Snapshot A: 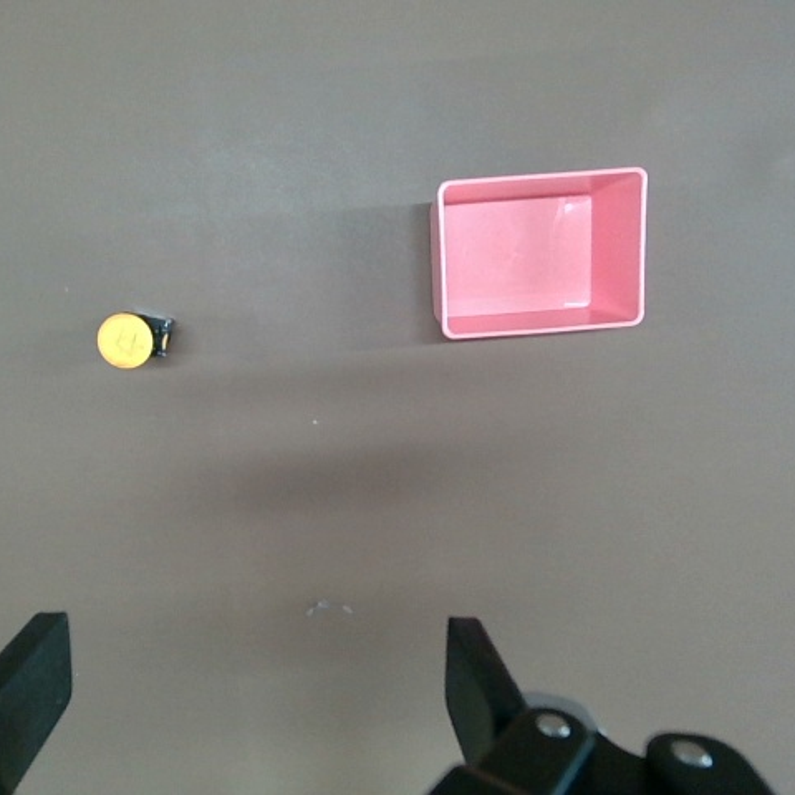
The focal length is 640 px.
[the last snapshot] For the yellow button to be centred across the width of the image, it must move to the right.
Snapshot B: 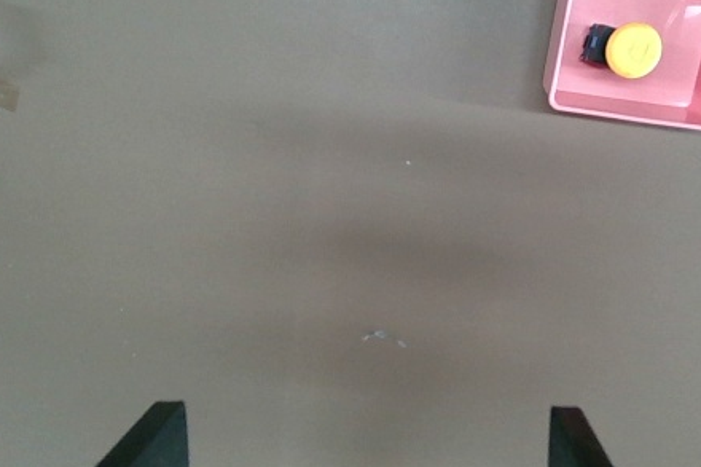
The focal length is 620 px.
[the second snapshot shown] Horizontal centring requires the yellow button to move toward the left.
